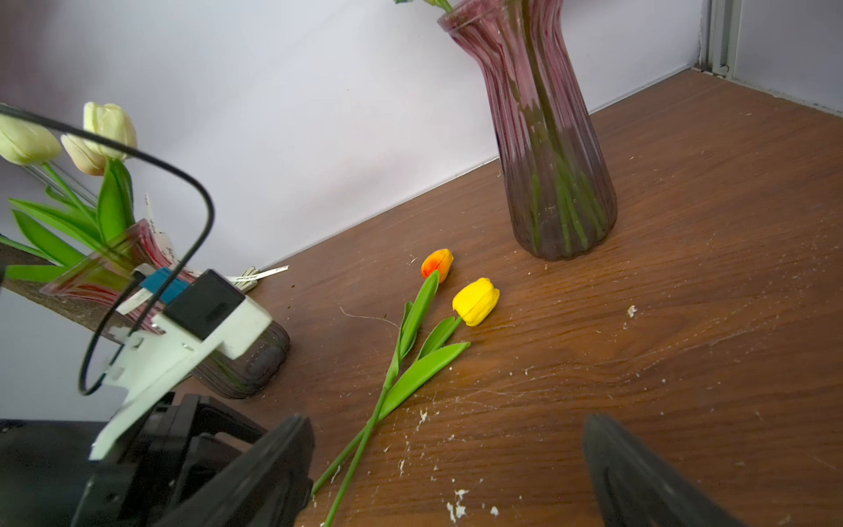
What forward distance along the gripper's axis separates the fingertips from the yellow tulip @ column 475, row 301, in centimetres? 17.4 centimetres
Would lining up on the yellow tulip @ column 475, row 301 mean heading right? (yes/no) Yes
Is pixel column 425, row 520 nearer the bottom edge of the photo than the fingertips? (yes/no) Yes
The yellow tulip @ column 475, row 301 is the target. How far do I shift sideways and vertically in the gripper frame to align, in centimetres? Right 3.8 centimetres, then down 6.6 centimetres
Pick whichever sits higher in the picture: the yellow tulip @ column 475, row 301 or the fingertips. The yellow tulip @ column 475, row 301
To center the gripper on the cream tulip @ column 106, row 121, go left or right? Left
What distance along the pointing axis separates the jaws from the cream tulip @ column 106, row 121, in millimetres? 231 millimetres
